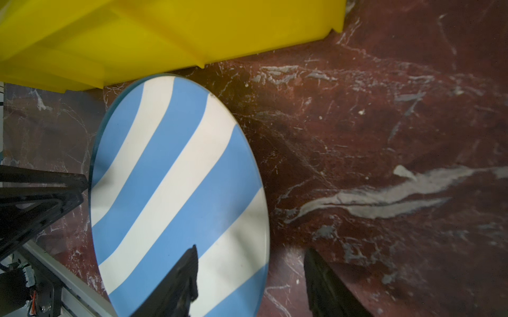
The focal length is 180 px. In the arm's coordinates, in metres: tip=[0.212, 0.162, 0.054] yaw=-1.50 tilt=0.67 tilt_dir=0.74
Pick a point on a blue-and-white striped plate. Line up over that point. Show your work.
Blue-and-white striped plate: pixel (177, 193)
Spot straight below the gripper: (253, 249)
Offset right in the image ≈ -0.068 m
Offset up in the image ≈ 0.025 m
Image right, in the arm's axes = (cos(yaw), sin(yaw)) = (cos(-1.50), sin(-1.50)) = (0.071, -0.997)
Image up, in the arm's axes = (-sin(yaw), cos(yaw)) = (0.997, 0.071)
Move = offset right × image right + offset up × image up = -0.068 × (0.071, -0.997) + 0.025 × (0.997, 0.071) = (0.020, 0.070) m
New position = tip + move = (0.212, 0.162) + (0.020, 0.070) = (0.232, 0.232) m
Length of the move = √(0.020² + 0.070²) = 0.073 m
Lined up to begin with (within 0.02 m)? 0.073 ≥ 0.02, so no
